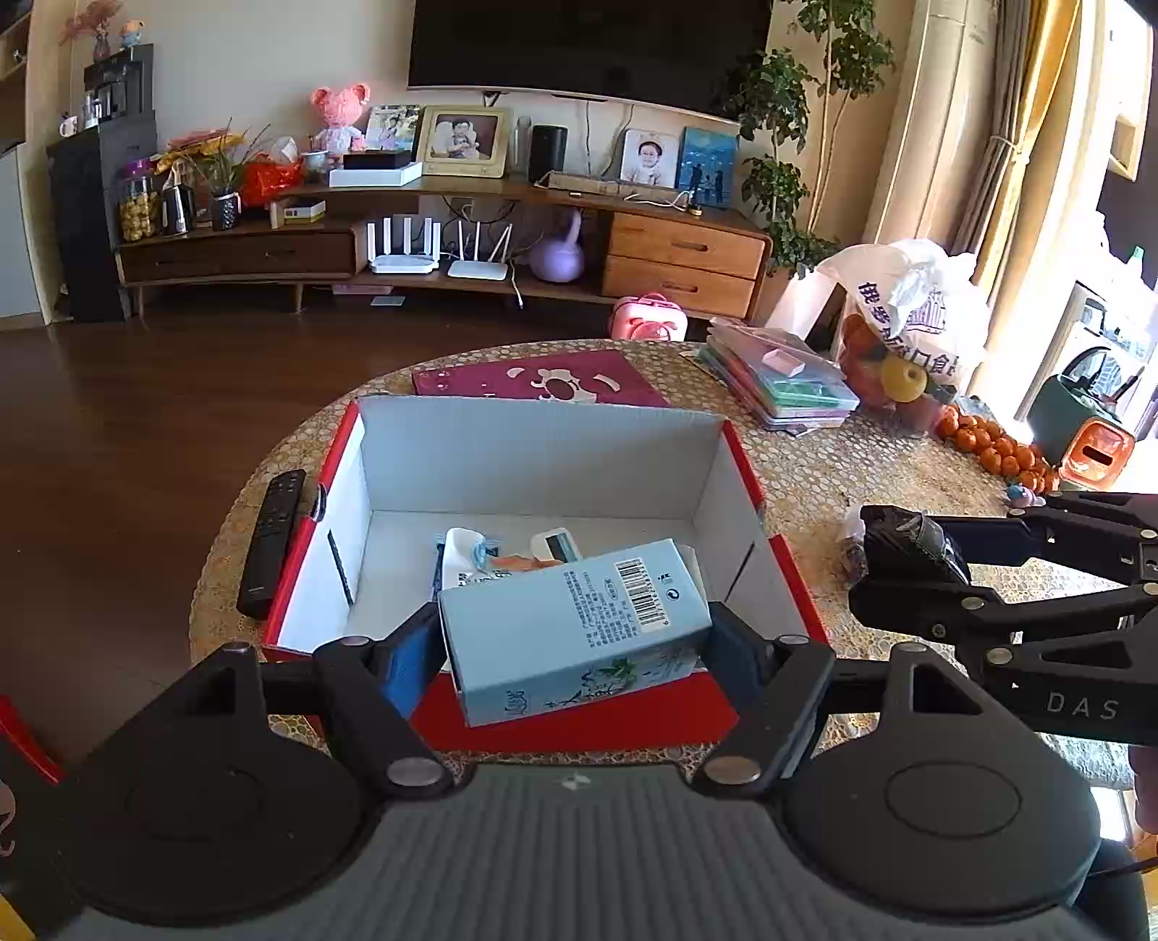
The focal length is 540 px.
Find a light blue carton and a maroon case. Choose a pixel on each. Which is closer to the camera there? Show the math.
Light blue carton: at (572, 630), depth ~ 13.0 cm
Maroon case: at (536, 381), depth ~ 58.4 cm
Compare the depths: 13.0 < 58.4
Closer to the camera: light blue carton
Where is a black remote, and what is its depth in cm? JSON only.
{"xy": [272, 543], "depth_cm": 36.4}
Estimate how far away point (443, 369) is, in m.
0.584
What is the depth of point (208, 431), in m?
1.264
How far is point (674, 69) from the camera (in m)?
1.425
